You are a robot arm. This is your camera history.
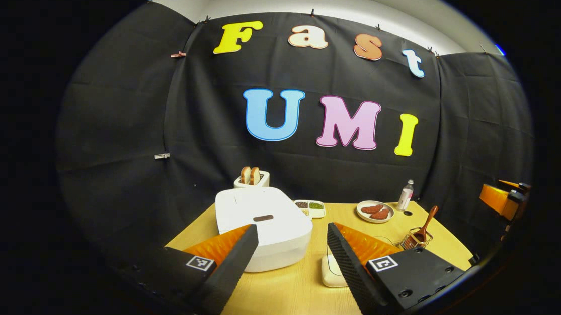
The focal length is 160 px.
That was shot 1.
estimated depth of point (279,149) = 32.9 inches.
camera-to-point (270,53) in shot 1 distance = 29.1 inches.
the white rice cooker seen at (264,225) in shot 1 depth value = 13.1 inches.
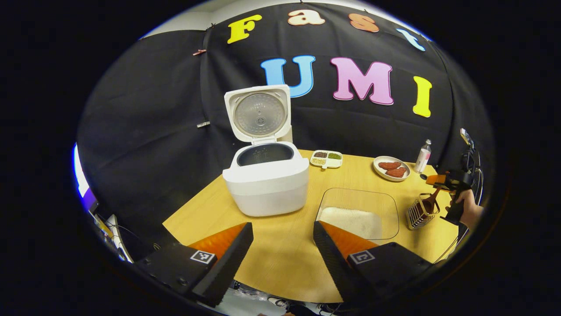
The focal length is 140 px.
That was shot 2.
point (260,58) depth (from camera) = 25.0 inches.
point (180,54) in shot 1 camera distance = 26.8 inches.
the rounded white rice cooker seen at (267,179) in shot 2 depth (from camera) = 12.1 inches.
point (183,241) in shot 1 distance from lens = 16.3 inches.
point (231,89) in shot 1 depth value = 31.5 inches.
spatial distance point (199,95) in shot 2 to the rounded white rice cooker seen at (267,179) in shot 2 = 38.0 inches.
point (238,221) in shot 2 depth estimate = 15.6 inches.
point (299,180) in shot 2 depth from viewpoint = 13.0 inches.
